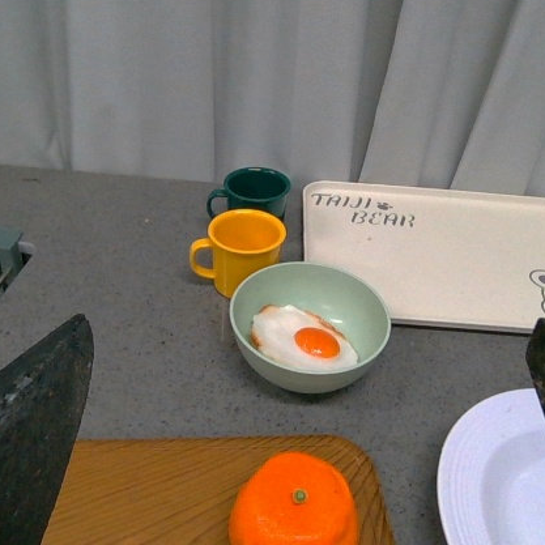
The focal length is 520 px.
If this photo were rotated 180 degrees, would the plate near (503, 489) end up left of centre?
yes
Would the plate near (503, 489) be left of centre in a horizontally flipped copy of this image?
yes
